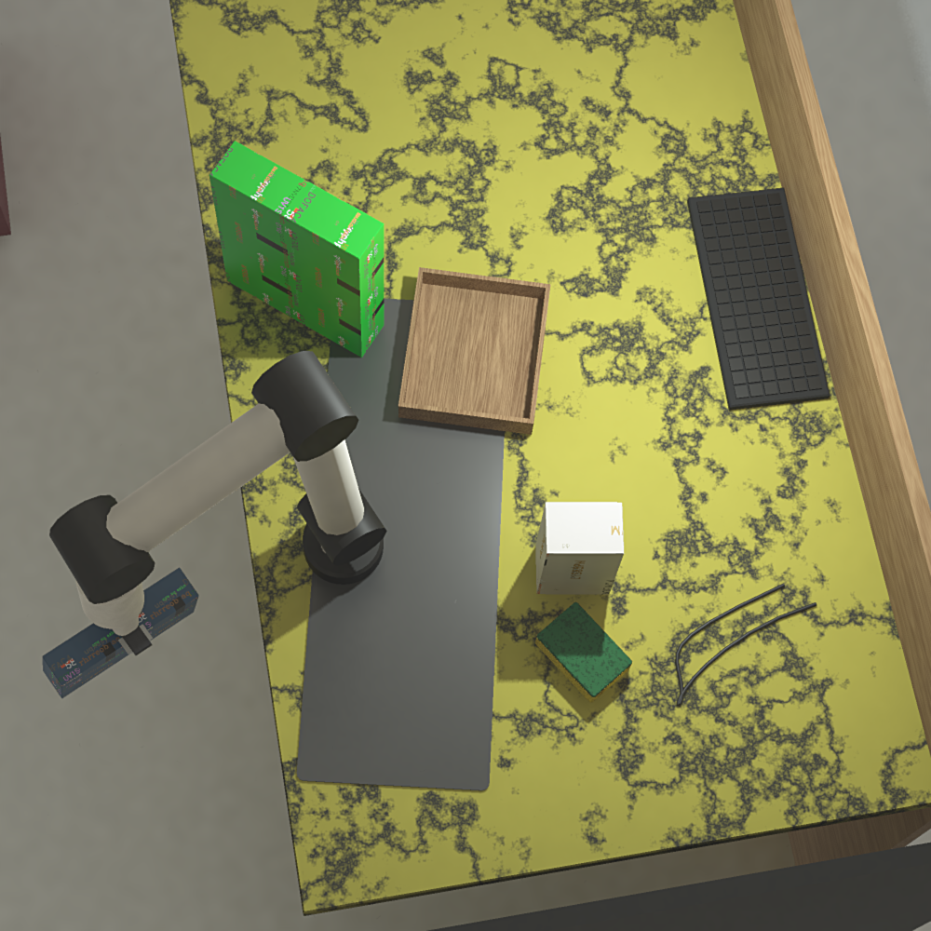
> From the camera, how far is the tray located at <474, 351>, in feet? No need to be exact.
8 feet
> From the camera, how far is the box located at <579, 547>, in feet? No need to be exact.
7 feet
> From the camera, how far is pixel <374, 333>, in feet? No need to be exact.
8 feet
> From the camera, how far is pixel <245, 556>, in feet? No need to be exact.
11 feet
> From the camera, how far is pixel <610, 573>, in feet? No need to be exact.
8 feet
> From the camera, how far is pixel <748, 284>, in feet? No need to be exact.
8 feet
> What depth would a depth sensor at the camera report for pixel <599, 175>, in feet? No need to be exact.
9 feet
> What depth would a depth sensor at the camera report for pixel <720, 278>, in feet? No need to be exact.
8 feet
